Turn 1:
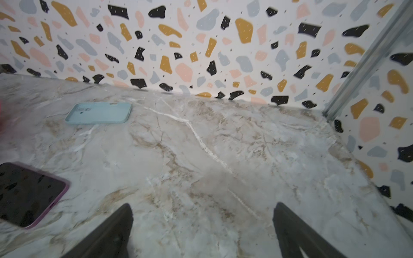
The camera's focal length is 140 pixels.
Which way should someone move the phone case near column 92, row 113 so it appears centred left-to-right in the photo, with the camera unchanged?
right
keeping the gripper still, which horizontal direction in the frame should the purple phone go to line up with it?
right
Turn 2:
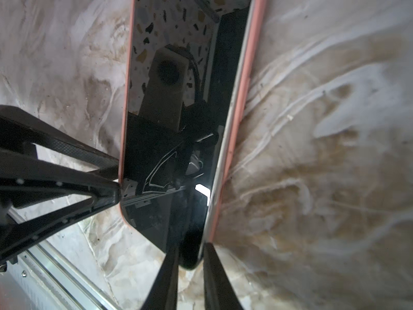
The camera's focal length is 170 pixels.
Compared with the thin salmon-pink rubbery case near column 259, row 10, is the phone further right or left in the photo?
left
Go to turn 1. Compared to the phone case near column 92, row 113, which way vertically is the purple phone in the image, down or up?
down
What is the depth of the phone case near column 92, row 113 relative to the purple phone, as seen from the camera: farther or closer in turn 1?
farther
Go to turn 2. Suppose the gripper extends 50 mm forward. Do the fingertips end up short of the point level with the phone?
no
